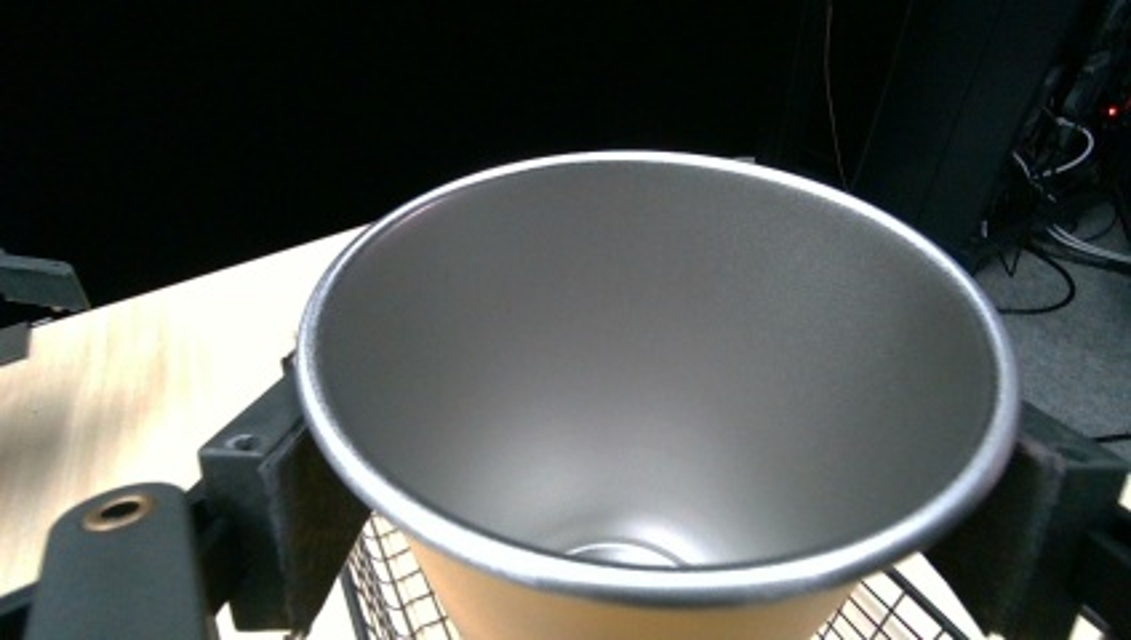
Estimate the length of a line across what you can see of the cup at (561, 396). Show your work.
Actual size ≈ 7.6 cm
Edge pixels: (300, 396), (1017, 396)
Apparent size = 1017 - 300 = 717 px
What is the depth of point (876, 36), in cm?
131.4
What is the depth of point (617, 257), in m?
0.108
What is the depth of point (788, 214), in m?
0.094
